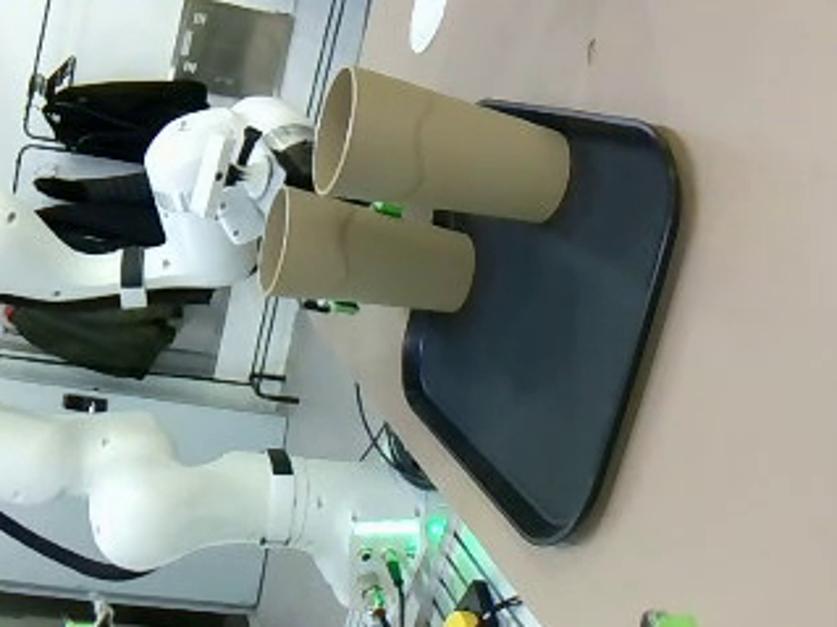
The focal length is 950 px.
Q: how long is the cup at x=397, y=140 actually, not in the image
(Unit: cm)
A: 17.0
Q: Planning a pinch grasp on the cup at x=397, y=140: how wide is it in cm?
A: 6.9
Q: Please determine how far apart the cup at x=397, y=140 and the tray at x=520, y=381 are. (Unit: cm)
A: 19.1
